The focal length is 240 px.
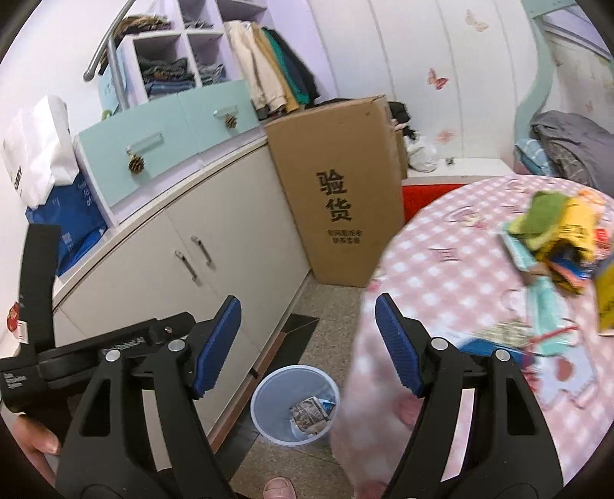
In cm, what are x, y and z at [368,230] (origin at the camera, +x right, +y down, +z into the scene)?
(24.1, -2.2, 93.5)

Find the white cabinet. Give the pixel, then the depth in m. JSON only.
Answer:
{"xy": [187, 277], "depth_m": 0.598}

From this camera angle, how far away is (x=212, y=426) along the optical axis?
1.981 feet

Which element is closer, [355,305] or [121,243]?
[121,243]

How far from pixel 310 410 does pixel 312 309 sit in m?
0.514

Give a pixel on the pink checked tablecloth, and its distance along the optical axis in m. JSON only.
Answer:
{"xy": [460, 268], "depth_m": 0.184}

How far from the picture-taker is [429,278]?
18.9 cm

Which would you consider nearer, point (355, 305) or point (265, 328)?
point (265, 328)

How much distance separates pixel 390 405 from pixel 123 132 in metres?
0.775

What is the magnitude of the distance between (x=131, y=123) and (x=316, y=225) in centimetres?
81.5

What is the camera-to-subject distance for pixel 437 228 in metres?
0.242

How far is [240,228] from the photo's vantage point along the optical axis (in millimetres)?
791

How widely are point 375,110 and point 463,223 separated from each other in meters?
0.565

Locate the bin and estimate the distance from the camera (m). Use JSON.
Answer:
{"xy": [293, 407], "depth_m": 0.656}

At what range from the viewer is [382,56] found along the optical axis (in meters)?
1.017

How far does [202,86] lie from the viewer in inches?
27.83

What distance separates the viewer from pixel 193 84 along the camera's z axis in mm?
663

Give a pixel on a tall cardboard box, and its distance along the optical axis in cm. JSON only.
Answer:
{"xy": [338, 191], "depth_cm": 88.0}

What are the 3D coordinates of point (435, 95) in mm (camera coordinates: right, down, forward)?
(730, -809, 1034)

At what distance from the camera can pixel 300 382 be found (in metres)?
0.622

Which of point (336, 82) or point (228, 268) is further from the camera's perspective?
point (336, 82)
